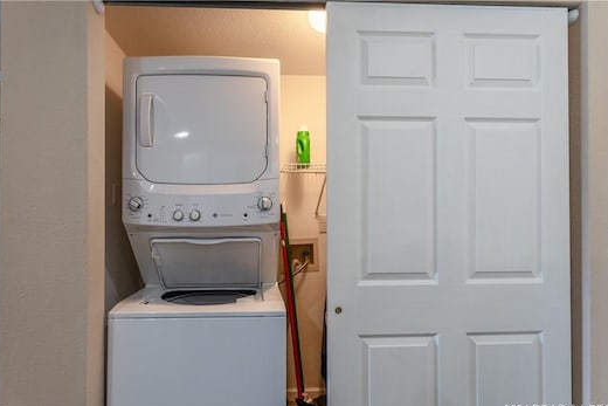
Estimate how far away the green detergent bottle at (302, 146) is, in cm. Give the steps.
Edges: (302, 125), (303, 167)
Actual size ≈ 26.2 cm
Size in the image = √((303 − 302)² + (167 − 125)²) = 42 px
Focal length ≈ 370 px
Distance from the camera = focal length × actual size / size in the image = 370 × 26.2 / 42 = 230.8 cm
